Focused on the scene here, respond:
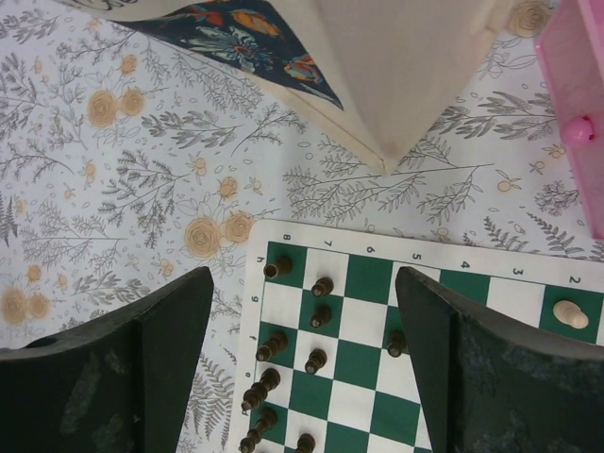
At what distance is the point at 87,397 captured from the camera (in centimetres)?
6.8

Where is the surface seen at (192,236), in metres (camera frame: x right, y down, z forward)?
(-0.111, 0.006, 0.362)

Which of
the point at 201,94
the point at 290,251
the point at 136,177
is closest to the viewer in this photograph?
the point at 290,251

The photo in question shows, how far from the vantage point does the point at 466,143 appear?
283 mm

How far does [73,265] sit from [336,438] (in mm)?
334

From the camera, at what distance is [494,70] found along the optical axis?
0.276 meters

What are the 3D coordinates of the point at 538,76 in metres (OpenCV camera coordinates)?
(0.170, -0.112, 0.267)

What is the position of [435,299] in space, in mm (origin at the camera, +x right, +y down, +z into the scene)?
(38, 20, 107)

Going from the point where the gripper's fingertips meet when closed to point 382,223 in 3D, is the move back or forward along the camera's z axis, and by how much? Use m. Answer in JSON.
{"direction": "forward", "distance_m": 0.156}

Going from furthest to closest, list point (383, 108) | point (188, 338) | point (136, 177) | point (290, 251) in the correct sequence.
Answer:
point (136, 177), point (290, 251), point (383, 108), point (188, 338)

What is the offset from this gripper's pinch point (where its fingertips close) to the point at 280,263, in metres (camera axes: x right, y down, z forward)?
(-0.019, 0.009, 0.164)

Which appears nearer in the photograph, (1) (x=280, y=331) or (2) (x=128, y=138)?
(1) (x=280, y=331)

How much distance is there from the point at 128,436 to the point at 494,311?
95 millimetres

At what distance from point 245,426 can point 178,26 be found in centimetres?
33.4

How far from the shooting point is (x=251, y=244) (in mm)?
341

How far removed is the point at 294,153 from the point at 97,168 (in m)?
0.226

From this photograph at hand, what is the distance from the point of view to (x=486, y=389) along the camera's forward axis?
7.7 cm

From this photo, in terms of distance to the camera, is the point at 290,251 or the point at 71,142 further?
the point at 71,142

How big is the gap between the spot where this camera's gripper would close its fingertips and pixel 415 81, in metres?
0.155

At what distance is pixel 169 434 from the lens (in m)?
0.107

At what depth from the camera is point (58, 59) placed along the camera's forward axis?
406mm

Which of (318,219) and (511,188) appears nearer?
(511,188)

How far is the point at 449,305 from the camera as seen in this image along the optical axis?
0.329ft

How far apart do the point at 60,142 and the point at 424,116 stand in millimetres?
388

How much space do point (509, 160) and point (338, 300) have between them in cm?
17.3

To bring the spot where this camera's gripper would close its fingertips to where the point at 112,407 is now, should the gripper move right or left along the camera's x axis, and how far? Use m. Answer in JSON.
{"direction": "left", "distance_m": 0.039}

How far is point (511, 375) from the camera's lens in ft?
0.221
